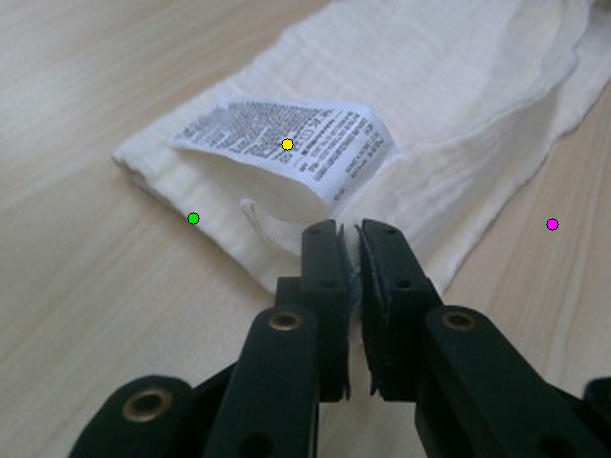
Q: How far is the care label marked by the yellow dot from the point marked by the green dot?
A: roughly 41 millimetres
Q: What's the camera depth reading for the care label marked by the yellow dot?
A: roughly 127 millimetres
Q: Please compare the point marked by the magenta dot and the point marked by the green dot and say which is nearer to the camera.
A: the point marked by the green dot
